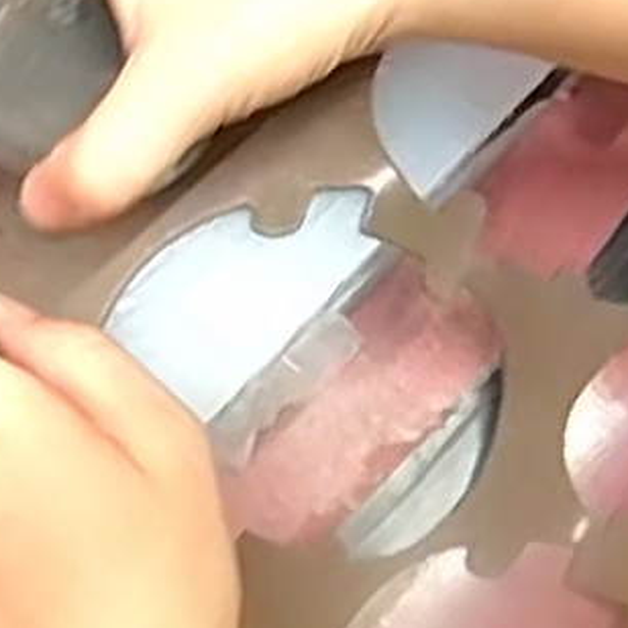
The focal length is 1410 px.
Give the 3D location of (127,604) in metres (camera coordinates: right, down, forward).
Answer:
(-0.038, 0.059, 0.284)

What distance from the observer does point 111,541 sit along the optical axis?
0.930 feet

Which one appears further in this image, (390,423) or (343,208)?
(390,423)

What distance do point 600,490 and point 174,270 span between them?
5.76 inches

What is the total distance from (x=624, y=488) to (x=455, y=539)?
0.051 meters

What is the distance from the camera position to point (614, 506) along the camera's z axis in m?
0.415

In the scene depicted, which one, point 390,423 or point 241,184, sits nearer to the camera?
point 241,184

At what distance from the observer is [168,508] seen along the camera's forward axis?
292mm

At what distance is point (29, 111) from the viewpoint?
0.313m

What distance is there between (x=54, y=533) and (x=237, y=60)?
4.24 inches

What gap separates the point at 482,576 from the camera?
41.1 cm

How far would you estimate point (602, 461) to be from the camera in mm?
421

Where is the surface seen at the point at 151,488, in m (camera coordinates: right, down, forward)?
(-0.034, 0.036, 0.292)

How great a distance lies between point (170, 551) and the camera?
29.0cm

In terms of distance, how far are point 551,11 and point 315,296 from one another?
9.4 cm

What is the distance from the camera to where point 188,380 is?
35.5cm

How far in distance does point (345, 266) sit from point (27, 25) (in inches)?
3.93

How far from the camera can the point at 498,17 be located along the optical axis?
1.023ft

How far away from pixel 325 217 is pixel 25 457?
0.379 ft

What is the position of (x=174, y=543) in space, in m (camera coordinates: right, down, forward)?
(-0.029, 0.047, 0.291)
